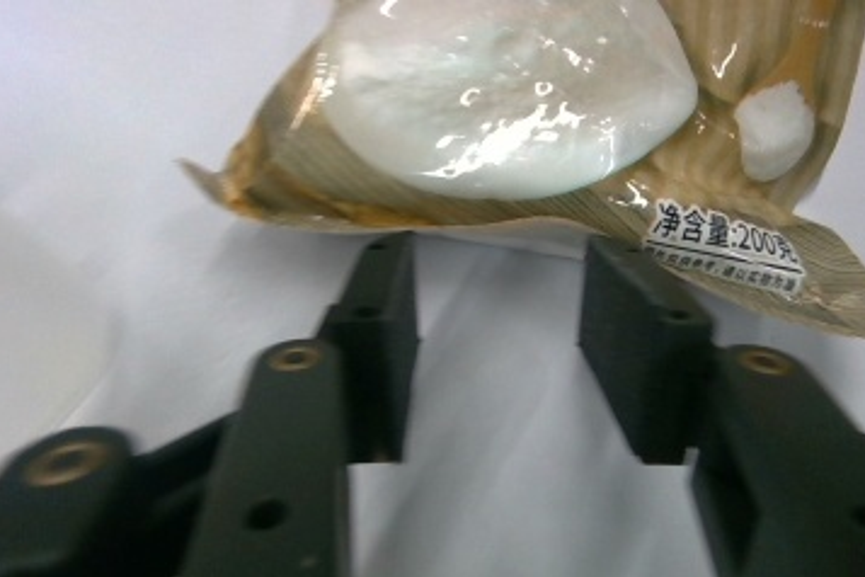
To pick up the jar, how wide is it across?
not in frame
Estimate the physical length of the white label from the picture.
33mm
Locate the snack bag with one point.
x=534, y=134
